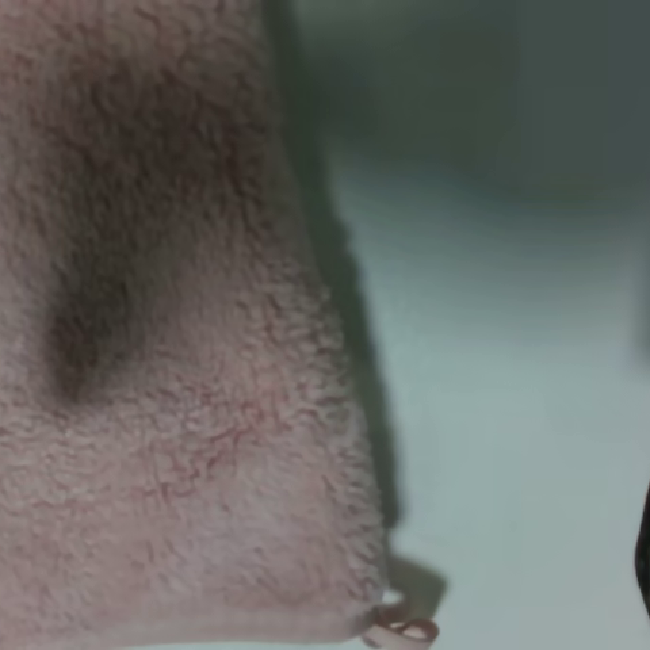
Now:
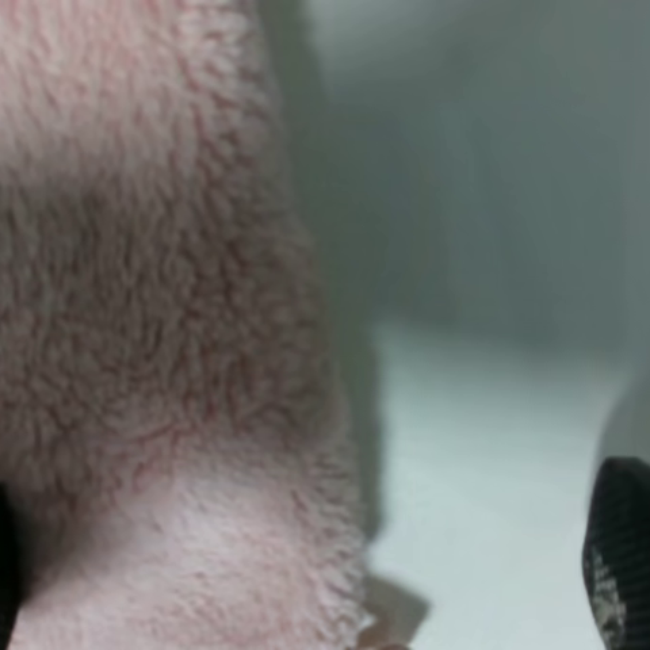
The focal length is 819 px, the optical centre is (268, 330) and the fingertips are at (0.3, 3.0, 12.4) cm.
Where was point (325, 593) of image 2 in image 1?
[353, 558]
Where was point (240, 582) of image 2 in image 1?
[289, 554]
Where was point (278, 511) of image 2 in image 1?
[314, 492]
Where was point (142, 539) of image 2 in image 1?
[215, 519]
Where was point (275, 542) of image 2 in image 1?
[313, 518]
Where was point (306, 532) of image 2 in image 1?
[336, 509]
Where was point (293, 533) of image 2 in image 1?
[326, 510]
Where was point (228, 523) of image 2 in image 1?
[278, 505]
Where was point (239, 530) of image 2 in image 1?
[286, 510]
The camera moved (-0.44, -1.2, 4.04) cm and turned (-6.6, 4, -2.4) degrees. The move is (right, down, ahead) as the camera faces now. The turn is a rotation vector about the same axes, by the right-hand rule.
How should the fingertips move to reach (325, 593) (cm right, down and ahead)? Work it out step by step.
In image 1: (353, 558)
Lens distortion: small
Corrected for the turn = (353, 558) rotated by (6.6, -4, 2.4) degrees = (287, 460)
Disparity in y = 460 - 593 = -133 px
Pixels from centre = 460 - 330 = 130 px
Depth = (focal length * move down - pixels from centre * move ahead) / disparity = (819 * (-1.2) - 130 * 4.04) / (-133) = (-982.8 - 525.2) / (-133) = -1508 / (-133) = 11.3 cm
Right of the camera = (x - centre x) * depth / focal length = (325 - 268) * 11.3 / 819 = 0.8 cm
Down from the camera = (y - centre y) * depth / focal length = (593 - 330) * 11.3 / 819 = 3.6 cm
Offset = (right, down, depth) - fingertips = (0.8, 3.6, 11.3) - (0.3, 3.0, 12.4) = (0.5, 0.6, -1.1) cm
Between the fingers? yes
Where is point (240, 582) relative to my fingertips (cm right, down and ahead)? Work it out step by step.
In image 1: (289, 554)
Lens distortion: small
Corrected for the turn = (289, 554) rotated by (6.6, -4, 2.4) degrees = (225, 455)
Disparity in y = 455 - 582 = -127 px
Pixels from centre = 455 - 330 = 125 px
Depth = (focal length * move down - pixels from centre * move ahead) / disparity = (819 * (-1.2) - 125 * 4.04) / (-127) = (-982.8 - 505) / (-127) = -1487.8 / (-127) = 11.7 cm
Right of the camera = (x - centre x) * depth / focal length = (240 - 268) * 11.7 / 819 = -0.4 cm
Down from the camera = (y - centre y) * depth / focal length = (582 - 330) * 11.7 / 819 = 3.6 cm
Offset = (right, down, depth) - fingertips = (-0.4, 3.6, 11.7) - (0.3, 3.0, 12.4) = (-0.7, 0.6, -0.7) cm
Between the fingers? yes
